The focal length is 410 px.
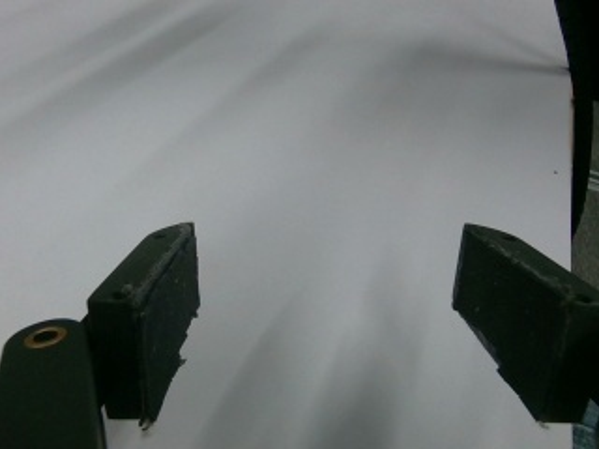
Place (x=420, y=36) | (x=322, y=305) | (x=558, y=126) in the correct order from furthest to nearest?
(x=420, y=36) > (x=558, y=126) > (x=322, y=305)

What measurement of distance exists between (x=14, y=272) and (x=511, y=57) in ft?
1.02

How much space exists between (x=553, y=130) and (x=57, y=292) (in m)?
0.25

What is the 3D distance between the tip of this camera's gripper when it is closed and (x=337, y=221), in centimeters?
6.0

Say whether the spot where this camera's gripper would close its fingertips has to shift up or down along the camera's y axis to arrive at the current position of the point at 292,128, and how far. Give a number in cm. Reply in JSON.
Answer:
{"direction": "up", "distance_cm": 5.7}

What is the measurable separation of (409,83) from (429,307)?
0.15 meters

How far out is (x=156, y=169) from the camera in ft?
0.61

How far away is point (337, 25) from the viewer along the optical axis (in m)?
0.29

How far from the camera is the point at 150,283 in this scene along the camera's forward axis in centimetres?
6.9

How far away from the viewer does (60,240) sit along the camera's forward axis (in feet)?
0.51

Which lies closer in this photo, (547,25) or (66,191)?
(66,191)

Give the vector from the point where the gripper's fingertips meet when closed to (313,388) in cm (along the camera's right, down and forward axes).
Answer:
(-0.3, 4.4, 1.3)

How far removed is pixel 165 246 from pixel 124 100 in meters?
0.17

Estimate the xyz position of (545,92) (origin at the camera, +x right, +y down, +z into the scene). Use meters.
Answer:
(0.151, -0.081, 0.250)

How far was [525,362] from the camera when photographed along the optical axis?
0.250 feet

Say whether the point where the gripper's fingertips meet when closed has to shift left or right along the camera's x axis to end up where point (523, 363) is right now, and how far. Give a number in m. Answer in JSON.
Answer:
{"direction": "right", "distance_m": 0.035}

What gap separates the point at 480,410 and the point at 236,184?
0.13m

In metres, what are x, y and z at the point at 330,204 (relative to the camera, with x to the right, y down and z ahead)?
(0.013, -0.009, 0.178)

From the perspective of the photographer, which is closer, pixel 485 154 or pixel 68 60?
pixel 485 154

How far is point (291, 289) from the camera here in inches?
5.88

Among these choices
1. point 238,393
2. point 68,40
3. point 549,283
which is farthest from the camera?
point 68,40

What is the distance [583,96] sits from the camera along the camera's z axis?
9.74 inches

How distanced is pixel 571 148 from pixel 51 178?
0.26m

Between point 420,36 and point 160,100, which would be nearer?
point 160,100

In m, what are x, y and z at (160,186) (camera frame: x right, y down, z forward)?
(-0.062, -0.017, 0.178)

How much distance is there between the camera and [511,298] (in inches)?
3.14

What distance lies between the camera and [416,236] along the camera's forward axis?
0.555ft
